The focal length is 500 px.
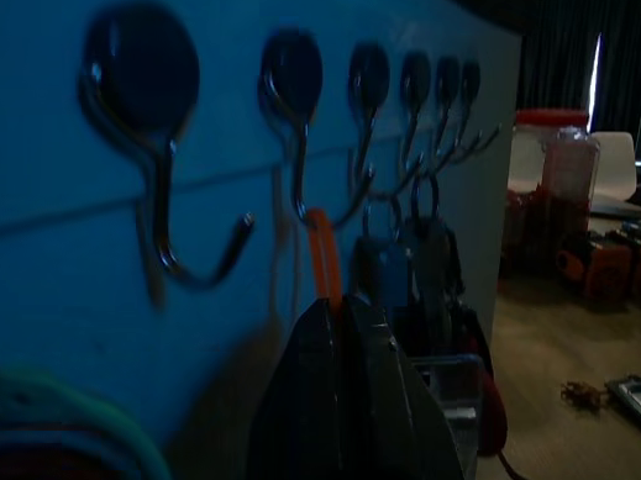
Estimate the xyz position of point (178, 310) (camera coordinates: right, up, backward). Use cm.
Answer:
(-2.6, -1.3, -8.9)

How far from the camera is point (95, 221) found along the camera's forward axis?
0.07 meters

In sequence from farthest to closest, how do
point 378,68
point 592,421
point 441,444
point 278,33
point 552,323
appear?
1. point 552,323
2. point 592,421
3. point 378,68
4. point 278,33
5. point 441,444

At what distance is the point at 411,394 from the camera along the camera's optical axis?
3.00 inches

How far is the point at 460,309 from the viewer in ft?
0.63

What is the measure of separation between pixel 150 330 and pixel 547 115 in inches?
32.48

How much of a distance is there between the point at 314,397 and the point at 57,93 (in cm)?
5.6

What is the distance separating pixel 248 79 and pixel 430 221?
4.01 inches

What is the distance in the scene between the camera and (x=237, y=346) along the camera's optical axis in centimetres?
10.8

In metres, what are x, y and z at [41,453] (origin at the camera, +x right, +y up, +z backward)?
(-0.041, -0.031, -0.069)

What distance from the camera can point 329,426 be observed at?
0.222ft

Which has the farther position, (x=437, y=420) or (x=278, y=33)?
(x=278, y=33)

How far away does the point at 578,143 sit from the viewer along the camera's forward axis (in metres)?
0.78

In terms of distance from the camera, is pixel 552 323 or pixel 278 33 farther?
pixel 552 323

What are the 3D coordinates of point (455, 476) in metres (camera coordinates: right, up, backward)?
(0.018, -0.031, -0.065)

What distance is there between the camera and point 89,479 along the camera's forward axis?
0.236 ft

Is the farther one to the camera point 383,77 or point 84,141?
point 383,77

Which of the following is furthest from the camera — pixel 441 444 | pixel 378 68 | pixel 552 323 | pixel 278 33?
pixel 552 323

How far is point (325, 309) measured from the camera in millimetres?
95

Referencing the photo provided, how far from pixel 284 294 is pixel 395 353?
0.146 ft

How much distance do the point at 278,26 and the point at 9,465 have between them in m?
0.09

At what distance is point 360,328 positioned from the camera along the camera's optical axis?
0.09 meters

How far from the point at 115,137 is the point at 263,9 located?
0.04 meters
